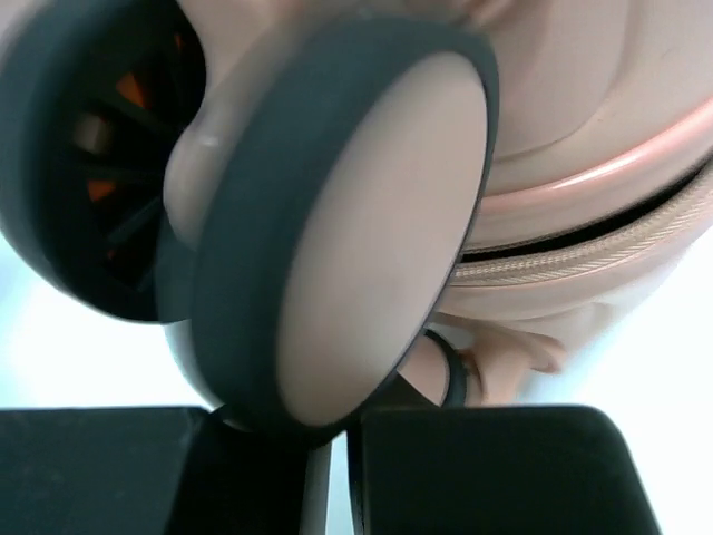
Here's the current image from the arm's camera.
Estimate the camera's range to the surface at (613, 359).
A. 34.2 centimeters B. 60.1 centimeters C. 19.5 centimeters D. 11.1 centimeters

C

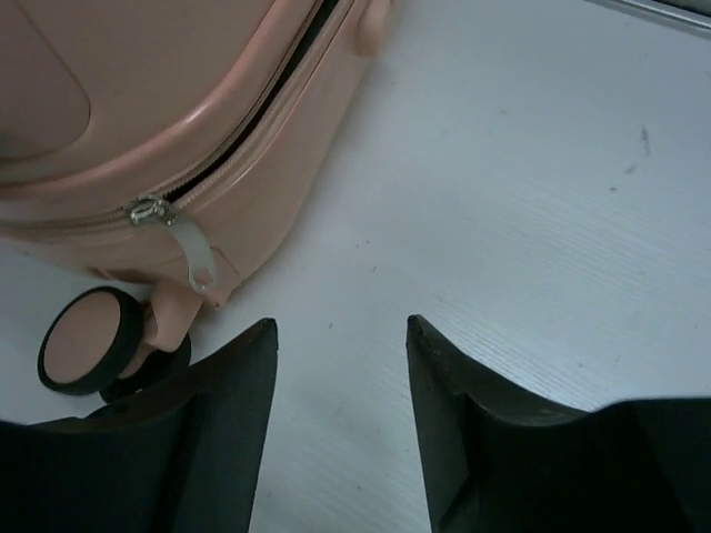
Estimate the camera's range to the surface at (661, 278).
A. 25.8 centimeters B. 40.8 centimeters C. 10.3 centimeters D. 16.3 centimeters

A

